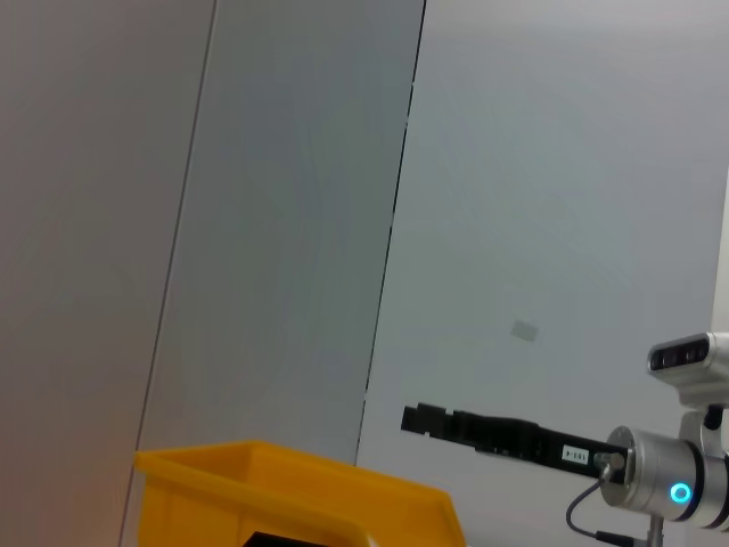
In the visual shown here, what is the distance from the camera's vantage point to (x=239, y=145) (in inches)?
25.77

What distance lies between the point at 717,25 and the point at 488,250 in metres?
0.373

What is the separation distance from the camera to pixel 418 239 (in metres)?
0.930

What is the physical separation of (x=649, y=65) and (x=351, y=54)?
14.29 inches

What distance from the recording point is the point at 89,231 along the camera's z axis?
51.6 cm

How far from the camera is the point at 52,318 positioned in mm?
496

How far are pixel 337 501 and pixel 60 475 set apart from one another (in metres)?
0.206

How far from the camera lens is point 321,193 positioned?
78.8 centimetres

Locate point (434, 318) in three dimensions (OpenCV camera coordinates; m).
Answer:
(0.101, 0.054, 0.905)

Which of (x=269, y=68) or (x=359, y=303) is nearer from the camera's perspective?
(x=269, y=68)

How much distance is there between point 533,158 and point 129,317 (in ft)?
1.822

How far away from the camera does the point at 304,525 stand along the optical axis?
0.412 m

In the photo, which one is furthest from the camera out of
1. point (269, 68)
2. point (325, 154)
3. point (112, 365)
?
point (325, 154)

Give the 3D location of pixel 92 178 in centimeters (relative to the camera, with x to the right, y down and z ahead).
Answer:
(-19.4, -7.3, 51.5)

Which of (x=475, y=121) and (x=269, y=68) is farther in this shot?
(x=475, y=121)

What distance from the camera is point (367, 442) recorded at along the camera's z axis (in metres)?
0.916

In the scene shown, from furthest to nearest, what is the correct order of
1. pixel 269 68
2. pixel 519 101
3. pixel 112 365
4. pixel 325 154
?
pixel 519 101 → pixel 325 154 → pixel 269 68 → pixel 112 365

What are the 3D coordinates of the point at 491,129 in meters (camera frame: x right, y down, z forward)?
(0.177, -0.195, 0.915)

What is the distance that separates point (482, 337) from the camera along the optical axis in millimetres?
876

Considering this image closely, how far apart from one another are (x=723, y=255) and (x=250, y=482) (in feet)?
1.937

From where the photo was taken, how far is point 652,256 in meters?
0.815

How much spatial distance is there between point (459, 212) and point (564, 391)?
0.262m

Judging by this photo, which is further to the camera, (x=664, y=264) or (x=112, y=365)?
(x=664, y=264)
